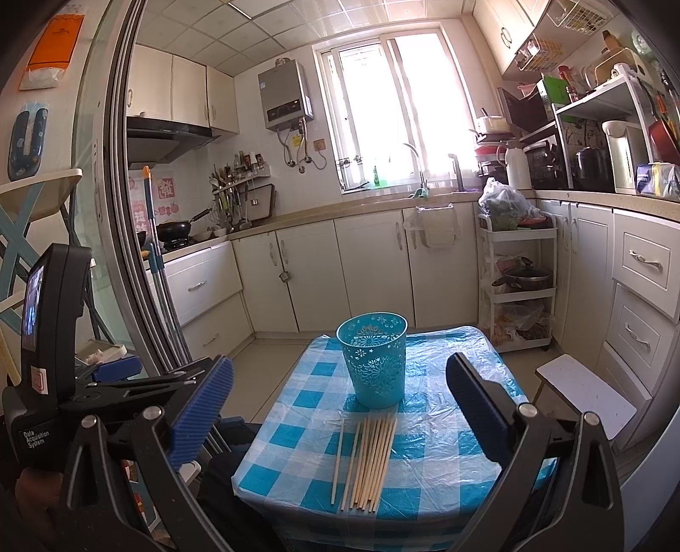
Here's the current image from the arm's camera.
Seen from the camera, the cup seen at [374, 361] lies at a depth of 42 cm.
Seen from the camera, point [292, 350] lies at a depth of 160 cm.
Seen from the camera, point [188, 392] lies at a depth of 8 cm.
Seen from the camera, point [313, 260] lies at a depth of 148 cm.
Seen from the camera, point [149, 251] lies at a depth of 57 cm.
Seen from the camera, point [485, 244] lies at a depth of 109 cm.
